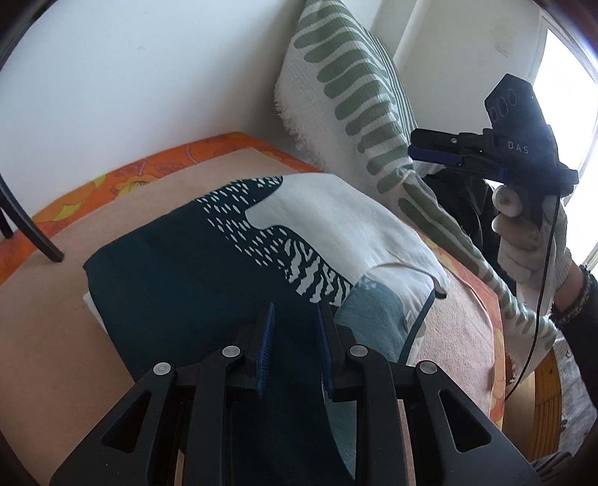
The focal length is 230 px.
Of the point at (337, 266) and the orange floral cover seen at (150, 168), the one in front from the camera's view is the point at (337, 266).
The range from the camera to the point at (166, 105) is 26 centimetres.
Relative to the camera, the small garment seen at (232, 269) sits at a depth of 16 centimetres.
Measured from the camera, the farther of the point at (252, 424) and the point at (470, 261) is the point at (470, 261).
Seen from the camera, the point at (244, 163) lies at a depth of 34 centimetres.
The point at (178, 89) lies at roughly 26 centimetres from the camera.
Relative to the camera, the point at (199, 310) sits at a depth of 13 centimetres.
